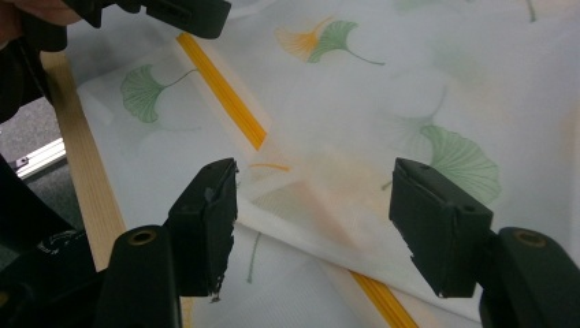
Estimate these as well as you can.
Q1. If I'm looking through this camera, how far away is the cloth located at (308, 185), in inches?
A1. 6.7

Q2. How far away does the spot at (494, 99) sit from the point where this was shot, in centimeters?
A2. 18.2

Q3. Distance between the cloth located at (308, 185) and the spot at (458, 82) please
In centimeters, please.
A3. 12.0

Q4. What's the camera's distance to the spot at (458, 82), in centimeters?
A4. 19.2

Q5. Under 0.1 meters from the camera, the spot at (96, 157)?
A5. No

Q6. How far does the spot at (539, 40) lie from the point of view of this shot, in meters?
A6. 0.205

